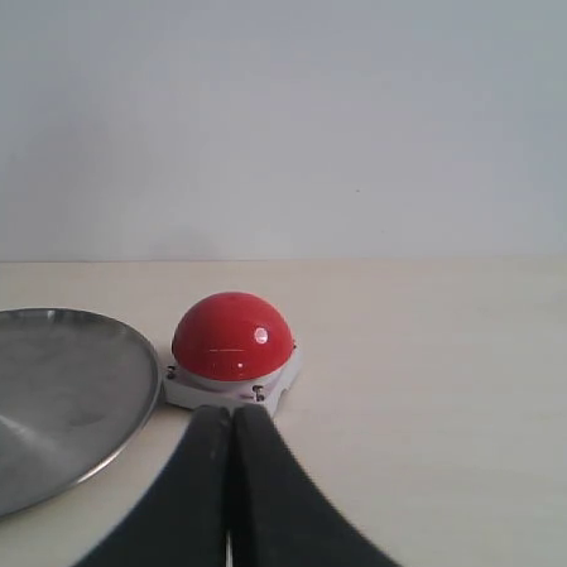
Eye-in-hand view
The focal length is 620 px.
Operator: How far sideways must you move the gripper to be aligned with the red button at (231, 337)? I need it in cm. Number only. Count left as positive.
Robot: -0.7
Operator: After a 58 centimeters push forward along its pointing axis, is the end effector still shy of the red button at (231, 337)?
Robot: No.
